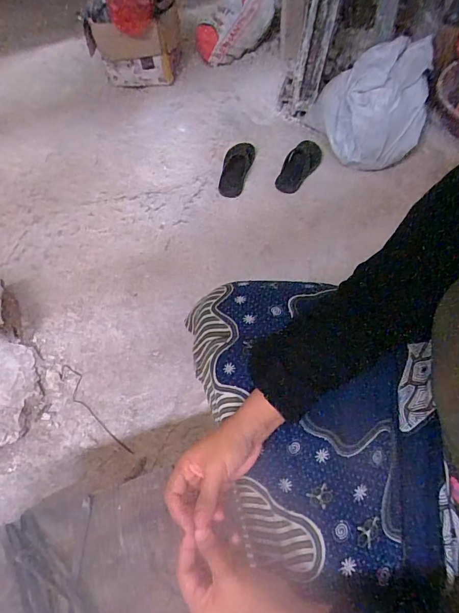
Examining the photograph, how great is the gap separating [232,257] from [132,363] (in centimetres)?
49.2

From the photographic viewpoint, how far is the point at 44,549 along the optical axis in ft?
1.810

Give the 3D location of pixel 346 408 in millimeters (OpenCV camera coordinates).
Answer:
(138, 121, 469)

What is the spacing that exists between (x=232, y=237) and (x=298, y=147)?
0.425m

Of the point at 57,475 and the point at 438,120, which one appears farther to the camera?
the point at 438,120

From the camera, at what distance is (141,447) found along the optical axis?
116.0 cm

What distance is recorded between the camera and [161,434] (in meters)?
1.169

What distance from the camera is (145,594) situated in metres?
0.527

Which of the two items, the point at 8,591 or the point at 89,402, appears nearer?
the point at 8,591

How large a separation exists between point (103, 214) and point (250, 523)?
4.603ft

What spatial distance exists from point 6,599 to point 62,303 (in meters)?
1.000

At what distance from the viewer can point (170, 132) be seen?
5.542 feet

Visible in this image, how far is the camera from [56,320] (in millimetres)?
1362

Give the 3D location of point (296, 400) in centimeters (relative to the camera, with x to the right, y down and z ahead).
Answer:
(8.1, 11.5, 48.1)

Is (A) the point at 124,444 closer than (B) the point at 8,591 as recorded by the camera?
No

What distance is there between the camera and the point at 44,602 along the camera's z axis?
52.7cm

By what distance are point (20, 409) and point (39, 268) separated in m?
0.568

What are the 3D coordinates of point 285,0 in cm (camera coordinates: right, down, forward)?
(26.5, -143.9, 185.7)

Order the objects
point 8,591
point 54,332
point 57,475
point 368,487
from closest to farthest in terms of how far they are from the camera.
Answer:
point 368,487
point 8,591
point 57,475
point 54,332

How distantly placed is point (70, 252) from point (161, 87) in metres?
0.912

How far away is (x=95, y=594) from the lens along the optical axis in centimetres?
52.9

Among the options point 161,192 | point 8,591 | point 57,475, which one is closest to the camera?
point 8,591

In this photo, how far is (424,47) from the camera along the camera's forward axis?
1352 mm
